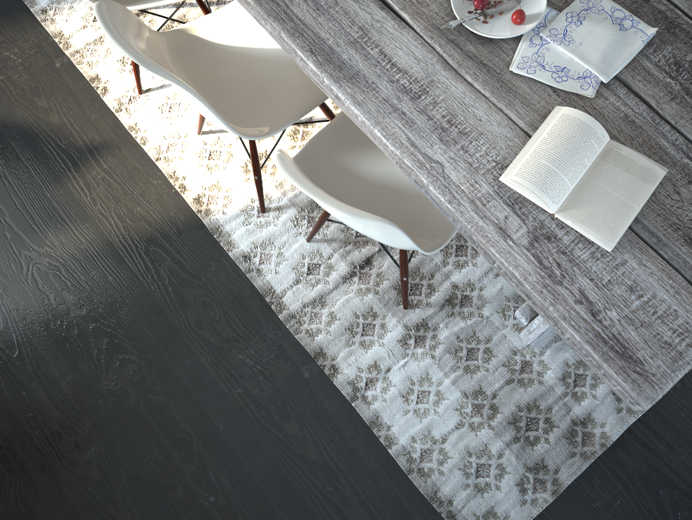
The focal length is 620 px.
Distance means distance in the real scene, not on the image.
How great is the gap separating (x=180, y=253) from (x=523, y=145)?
1.23 metres

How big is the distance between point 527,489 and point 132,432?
117 cm

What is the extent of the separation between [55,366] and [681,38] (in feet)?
6.30

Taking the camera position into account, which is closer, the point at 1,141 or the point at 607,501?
the point at 607,501

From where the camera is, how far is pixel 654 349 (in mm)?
1108

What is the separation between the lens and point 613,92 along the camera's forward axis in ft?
4.19

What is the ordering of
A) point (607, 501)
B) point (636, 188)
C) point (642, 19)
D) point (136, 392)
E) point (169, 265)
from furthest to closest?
1. point (169, 265)
2. point (136, 392)
3. point (607, 501)
4. point (642, 19)
5. point (636, 188)

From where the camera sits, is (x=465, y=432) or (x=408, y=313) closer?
(x=465, y=432)

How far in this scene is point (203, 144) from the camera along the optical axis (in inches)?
85.7

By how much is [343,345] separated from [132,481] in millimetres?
737

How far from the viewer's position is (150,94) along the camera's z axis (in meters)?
2.25

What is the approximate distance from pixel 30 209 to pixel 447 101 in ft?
5.09

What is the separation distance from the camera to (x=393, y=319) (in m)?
1.94

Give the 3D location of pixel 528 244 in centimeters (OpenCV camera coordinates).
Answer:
(35, -3, 118)

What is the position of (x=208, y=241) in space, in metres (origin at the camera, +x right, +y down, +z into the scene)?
(-0.46, -0.06, 2.06)

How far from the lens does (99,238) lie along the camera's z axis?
6.84 feet

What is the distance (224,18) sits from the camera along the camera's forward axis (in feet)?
5.98

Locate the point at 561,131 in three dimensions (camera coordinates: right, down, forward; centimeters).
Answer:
(42, -25, 121)

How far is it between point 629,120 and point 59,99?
1.94 m

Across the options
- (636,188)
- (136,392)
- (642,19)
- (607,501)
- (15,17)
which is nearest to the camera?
(636,188)

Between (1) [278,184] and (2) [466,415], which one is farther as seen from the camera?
(1) [278,184]

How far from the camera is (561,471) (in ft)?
5.81

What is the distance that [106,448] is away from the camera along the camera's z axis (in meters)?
1.86
